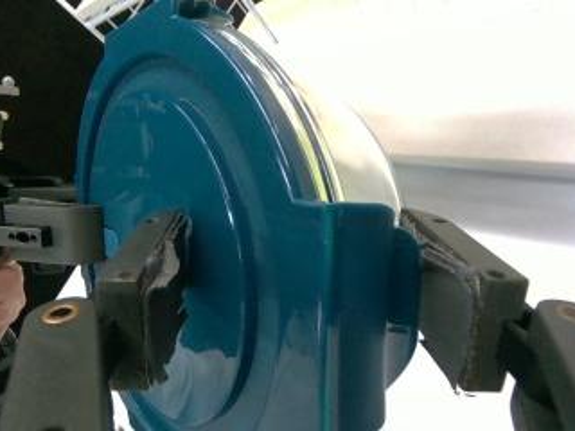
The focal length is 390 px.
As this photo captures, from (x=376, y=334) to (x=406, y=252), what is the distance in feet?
0.06

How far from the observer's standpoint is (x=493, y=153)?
25.7 cm

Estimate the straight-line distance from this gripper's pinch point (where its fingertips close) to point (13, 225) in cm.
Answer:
11.4

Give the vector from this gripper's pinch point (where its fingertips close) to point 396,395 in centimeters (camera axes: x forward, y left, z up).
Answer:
(12.0, -6.3, -9.9)

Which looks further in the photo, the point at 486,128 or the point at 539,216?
the point at 486,128

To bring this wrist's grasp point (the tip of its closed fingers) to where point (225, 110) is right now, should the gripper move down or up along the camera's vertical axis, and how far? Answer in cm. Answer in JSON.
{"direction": "up", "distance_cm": 2.9}

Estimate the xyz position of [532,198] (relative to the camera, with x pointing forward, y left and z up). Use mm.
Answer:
(245, -146, 10)

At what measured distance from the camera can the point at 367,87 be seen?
13.80 inches

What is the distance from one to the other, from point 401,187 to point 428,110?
0.06 metres

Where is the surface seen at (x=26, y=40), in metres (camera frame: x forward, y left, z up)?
(0.986, 0.699, 0.469)

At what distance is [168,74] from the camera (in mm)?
101

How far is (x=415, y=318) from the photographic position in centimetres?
8.4

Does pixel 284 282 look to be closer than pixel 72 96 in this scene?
Yes

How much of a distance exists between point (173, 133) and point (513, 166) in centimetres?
22.8

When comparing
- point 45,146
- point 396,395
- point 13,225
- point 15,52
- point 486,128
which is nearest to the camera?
point 13,225

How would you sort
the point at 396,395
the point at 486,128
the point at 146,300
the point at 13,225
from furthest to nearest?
the point at 486,128 → the point at 396,395 → the point at 13,225 → the point at 146,300

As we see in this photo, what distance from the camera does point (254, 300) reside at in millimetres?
80

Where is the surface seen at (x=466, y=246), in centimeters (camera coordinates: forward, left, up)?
(7.9, -3.5, -0.6)

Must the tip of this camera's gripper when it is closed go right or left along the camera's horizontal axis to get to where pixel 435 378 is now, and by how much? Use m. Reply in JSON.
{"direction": "right", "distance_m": 0.083}

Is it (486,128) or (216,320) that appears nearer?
(216,320)

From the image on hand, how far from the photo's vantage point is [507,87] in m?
0.27

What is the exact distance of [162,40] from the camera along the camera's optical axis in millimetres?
97

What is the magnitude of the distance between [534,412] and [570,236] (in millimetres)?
199

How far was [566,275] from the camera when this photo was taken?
217 mm

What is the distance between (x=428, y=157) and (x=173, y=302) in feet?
0.81

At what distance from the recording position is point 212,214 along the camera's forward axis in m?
0.09

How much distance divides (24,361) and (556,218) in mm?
263
